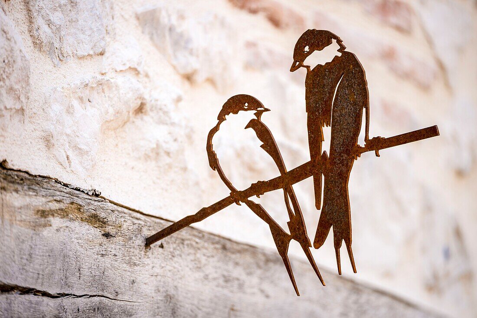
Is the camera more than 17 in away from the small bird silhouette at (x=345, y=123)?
Yes.
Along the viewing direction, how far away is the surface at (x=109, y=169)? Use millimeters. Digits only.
631
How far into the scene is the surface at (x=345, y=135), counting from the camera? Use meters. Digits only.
0.57
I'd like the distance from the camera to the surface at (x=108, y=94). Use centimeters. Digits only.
64
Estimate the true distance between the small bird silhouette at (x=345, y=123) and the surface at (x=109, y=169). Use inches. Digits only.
8
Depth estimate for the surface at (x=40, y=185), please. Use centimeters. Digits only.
56
